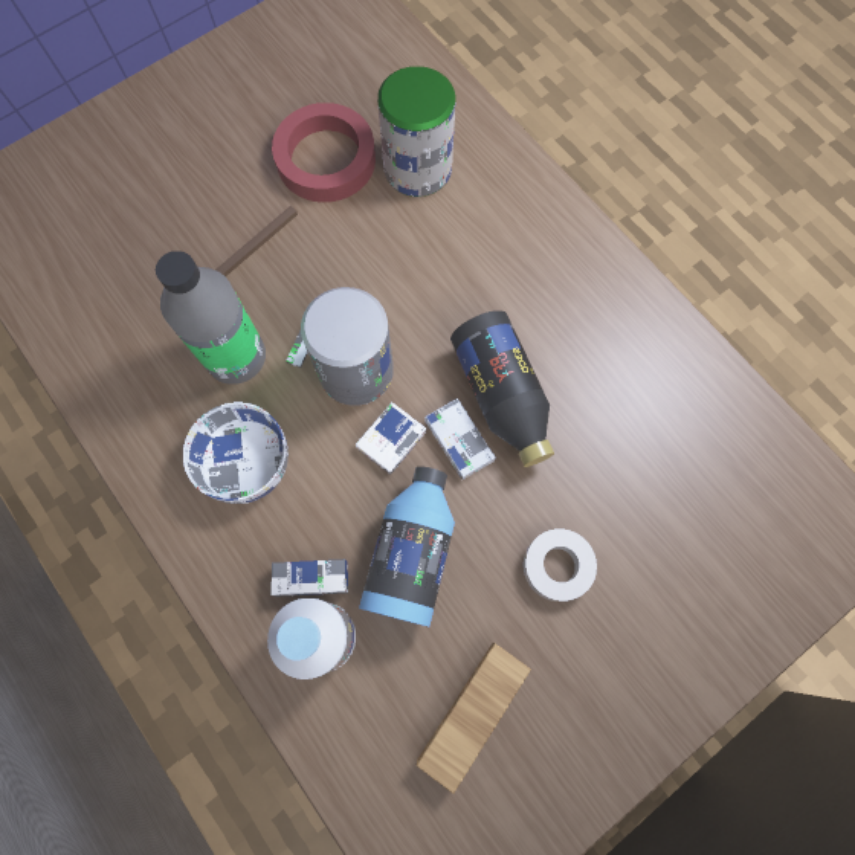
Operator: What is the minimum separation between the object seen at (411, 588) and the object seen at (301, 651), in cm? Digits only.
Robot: 1.2
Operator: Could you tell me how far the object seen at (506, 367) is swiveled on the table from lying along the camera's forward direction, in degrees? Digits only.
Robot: 22
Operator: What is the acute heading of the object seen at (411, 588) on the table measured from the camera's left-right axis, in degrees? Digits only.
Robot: 76
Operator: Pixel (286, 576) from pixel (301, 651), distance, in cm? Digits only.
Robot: 12.1
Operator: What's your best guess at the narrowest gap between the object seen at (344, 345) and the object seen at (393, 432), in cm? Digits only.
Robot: 1.4
